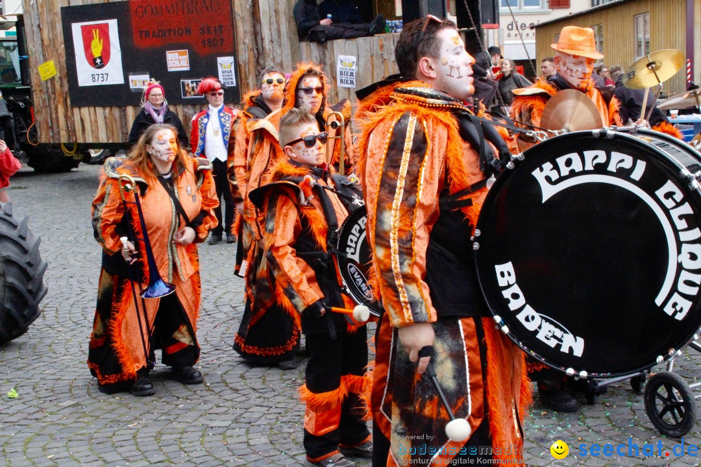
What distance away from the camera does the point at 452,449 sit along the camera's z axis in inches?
107

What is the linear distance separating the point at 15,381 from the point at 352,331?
2.89 meters

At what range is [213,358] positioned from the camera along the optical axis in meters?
6.07

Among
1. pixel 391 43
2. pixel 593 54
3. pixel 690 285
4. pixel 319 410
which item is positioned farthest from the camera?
pixel 391 43

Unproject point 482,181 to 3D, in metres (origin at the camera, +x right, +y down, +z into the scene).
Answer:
(0.47, -0.19, 2.86)

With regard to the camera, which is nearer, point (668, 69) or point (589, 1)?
point (668, 69)

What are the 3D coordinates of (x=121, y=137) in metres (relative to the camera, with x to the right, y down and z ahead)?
(-4.02, -1.69, 14.18)

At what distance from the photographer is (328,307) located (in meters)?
3.95

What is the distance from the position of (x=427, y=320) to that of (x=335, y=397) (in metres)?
1.58

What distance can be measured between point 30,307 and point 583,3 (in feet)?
102

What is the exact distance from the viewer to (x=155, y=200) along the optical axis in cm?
527

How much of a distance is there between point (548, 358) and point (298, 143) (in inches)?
79.6

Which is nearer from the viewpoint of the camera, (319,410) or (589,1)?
(319,410)

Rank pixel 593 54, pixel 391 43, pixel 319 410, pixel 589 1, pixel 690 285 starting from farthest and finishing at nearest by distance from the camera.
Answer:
pixel 589 1 → pixel 391 43 → pixel 593 54 → pixel 319 410 → pixel 690 285

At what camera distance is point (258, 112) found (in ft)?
21.2

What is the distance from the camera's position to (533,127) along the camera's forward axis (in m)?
3.11

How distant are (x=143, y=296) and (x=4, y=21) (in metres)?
16.4

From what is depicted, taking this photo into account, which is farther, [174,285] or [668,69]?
[174,285]

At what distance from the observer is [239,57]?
12.3 m

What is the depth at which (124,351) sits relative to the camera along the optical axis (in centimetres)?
533

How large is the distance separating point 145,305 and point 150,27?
8900 millimetres

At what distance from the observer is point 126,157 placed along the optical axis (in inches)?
213

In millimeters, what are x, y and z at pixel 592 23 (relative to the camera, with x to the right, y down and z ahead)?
(7527, -6557, 25141)
